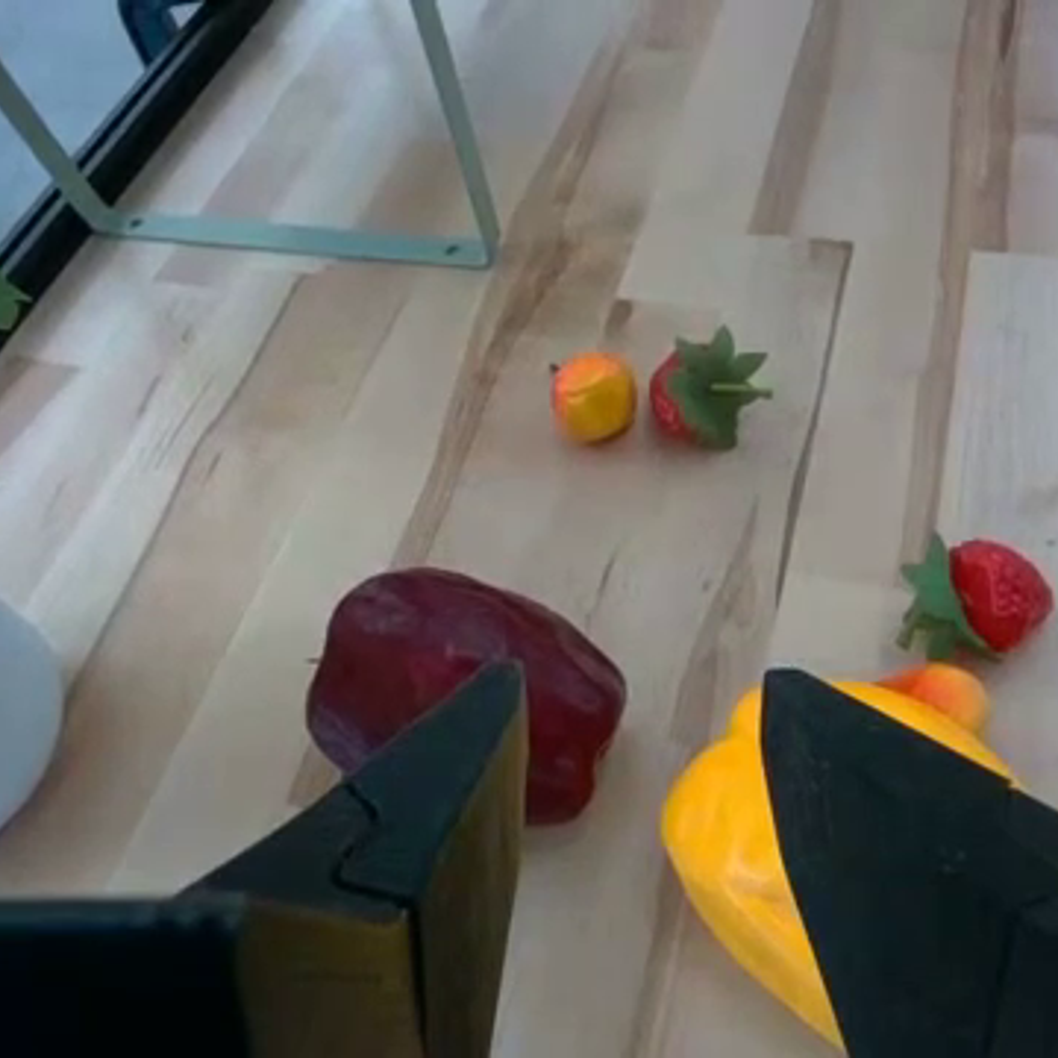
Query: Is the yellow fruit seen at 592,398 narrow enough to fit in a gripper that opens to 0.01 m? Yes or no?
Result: No
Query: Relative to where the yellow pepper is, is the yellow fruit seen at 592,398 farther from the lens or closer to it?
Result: farther
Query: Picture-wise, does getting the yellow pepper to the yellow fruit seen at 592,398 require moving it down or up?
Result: up
